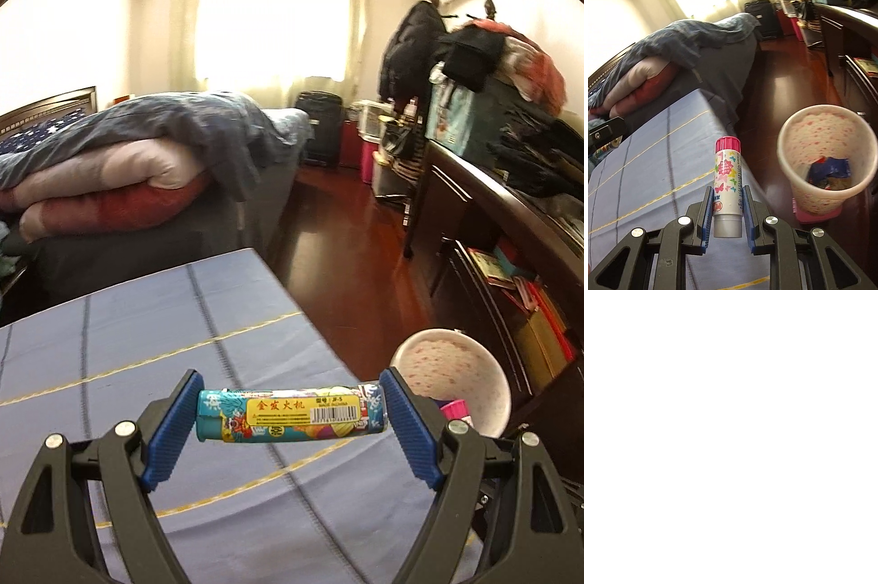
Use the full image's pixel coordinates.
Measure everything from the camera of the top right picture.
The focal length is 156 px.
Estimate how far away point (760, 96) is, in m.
1.140
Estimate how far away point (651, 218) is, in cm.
21.0
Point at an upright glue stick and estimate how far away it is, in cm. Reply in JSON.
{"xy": [727, 179], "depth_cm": 11.4}
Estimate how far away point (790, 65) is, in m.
1.275
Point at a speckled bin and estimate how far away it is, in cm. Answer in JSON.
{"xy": [828, 164], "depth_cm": 35.8}
